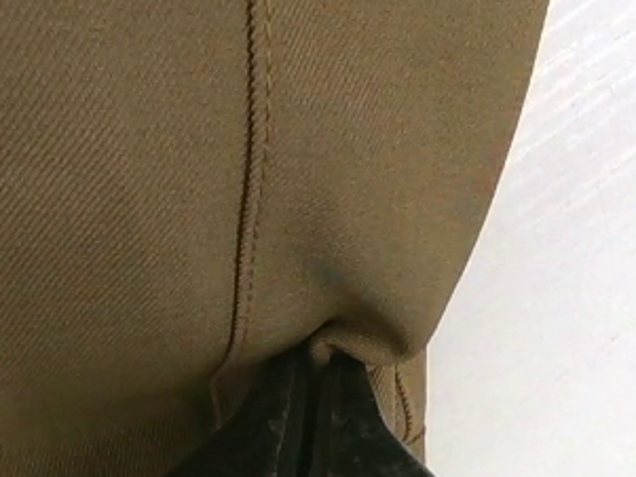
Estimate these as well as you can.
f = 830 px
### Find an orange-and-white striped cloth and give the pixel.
There isn't an orange-and-white striped cloth in this view.

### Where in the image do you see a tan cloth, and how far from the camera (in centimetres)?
x=51, y=79, 11.1 centimetres

